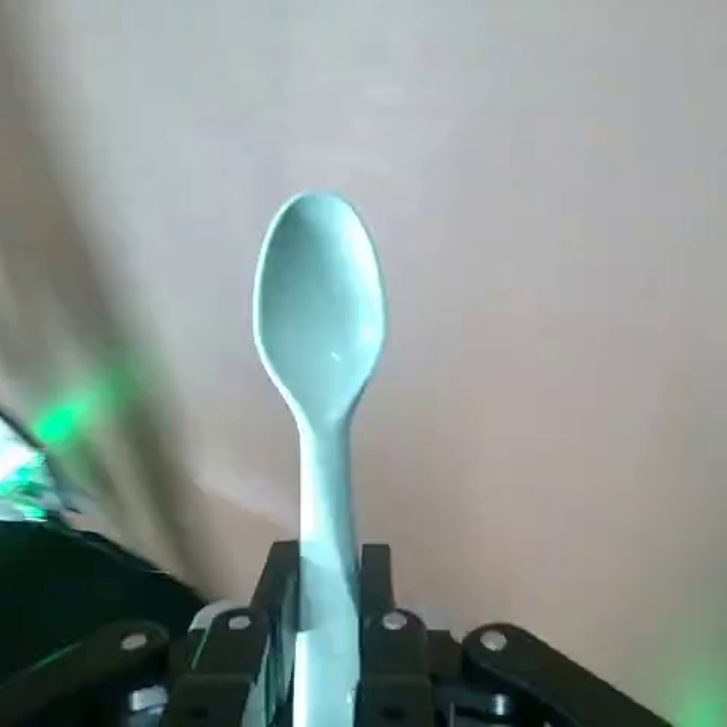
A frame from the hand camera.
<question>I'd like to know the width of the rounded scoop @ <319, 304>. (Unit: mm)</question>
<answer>33</answer>
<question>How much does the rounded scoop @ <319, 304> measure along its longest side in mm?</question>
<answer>58</answer>
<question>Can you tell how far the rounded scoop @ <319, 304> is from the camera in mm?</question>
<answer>150</answer>
